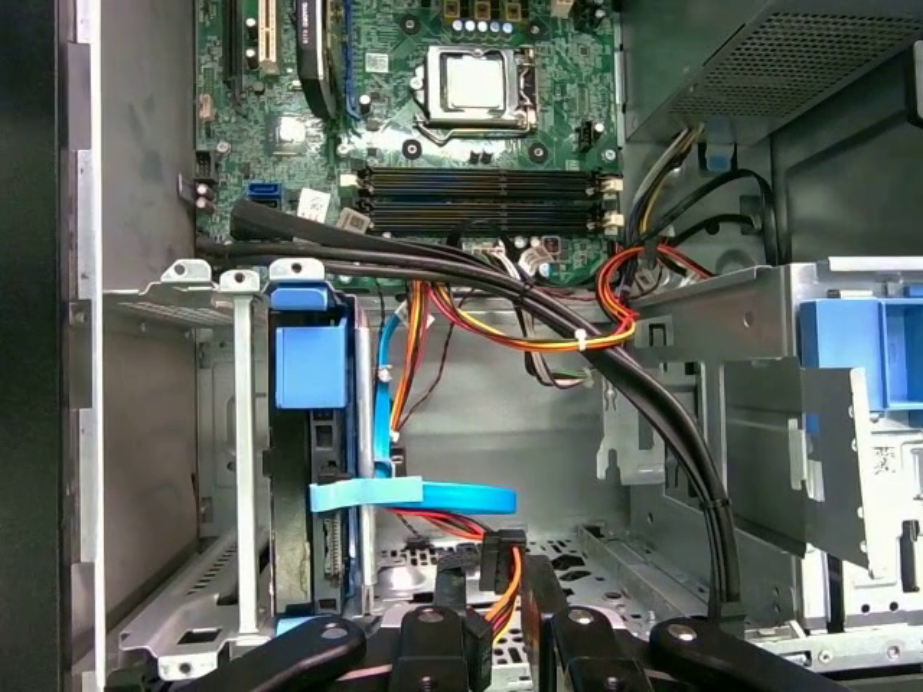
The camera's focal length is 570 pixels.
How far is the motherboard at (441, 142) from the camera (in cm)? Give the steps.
Physical span ~ 24.6 cm
Opposite edges: (198, 142), (617, 142)
Apparent span = 617 - 198 = 419 px
Distance from the camera = focal length * physical span / apparent span = 570 * 24.6 / 419 = 33.5 cm
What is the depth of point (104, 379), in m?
0.22
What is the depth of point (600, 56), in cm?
35.0
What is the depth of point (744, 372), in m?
0.23
